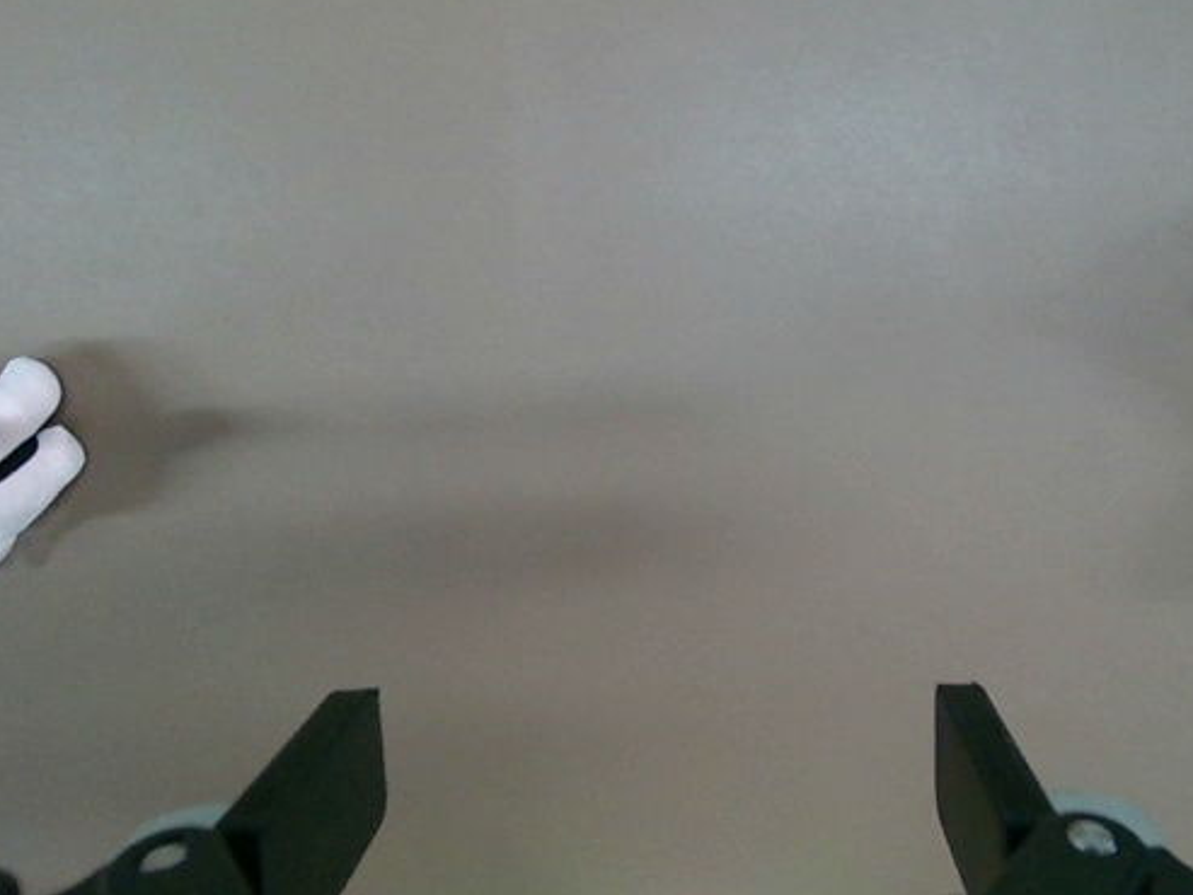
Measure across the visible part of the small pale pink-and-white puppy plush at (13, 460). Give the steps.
Actual span ≈ 12.7 cm
Endpoints: (13, 361), (13, 545)
Span in pixels = 545 − 361 = 184 px
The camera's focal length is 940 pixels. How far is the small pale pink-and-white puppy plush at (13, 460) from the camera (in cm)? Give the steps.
Depth = focal length × actual span / span in pixels = 940 × 12.7 / 184 = 64.9 cm
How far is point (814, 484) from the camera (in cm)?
65.8
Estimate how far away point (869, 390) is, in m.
0.649
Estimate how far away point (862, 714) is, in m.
0.678
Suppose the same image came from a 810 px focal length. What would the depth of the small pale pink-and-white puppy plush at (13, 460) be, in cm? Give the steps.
Depth = focal length × actual span / span in pixels = 810 × 12.7 / 184 = 55.9 cm
